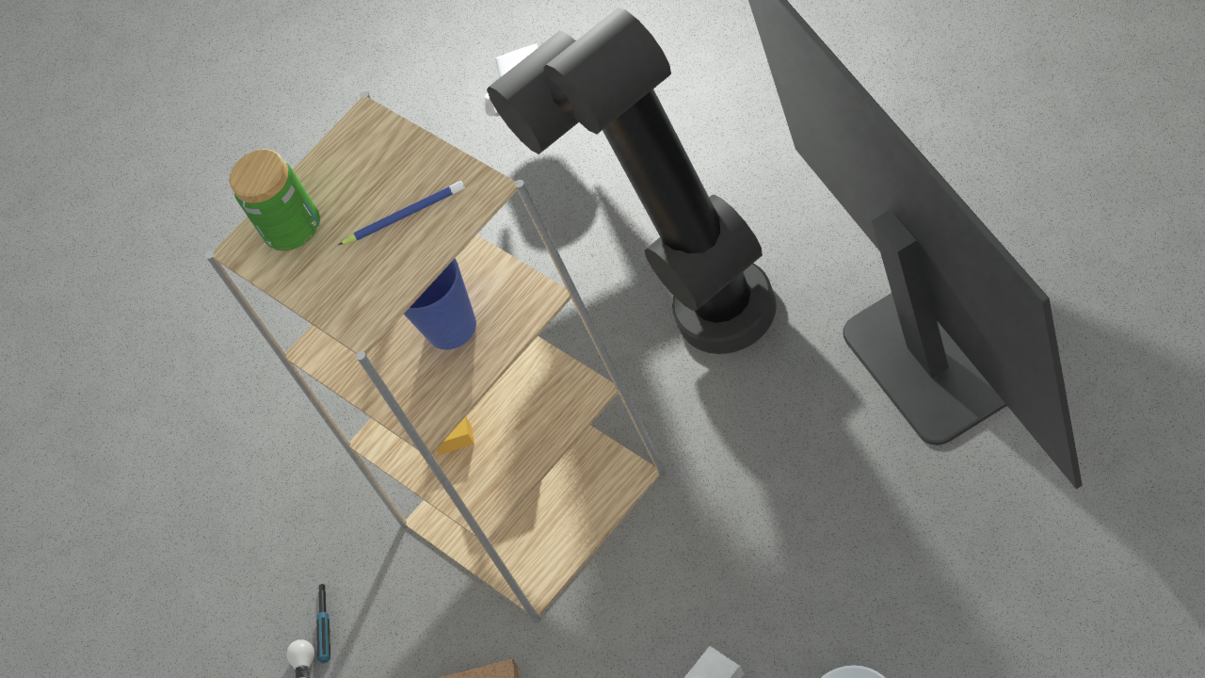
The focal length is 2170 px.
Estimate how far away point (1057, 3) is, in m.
2.90
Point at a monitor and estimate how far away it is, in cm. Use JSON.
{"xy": [922, 261], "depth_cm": 245.2}
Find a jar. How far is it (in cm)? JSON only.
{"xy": [274, 200], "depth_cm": 215.3}
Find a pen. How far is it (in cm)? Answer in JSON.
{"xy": [405, 212], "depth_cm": 219.6}
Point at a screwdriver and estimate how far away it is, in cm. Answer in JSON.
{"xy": [323, 628], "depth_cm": 265.9}
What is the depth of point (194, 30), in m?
3.32
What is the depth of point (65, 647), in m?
2.77
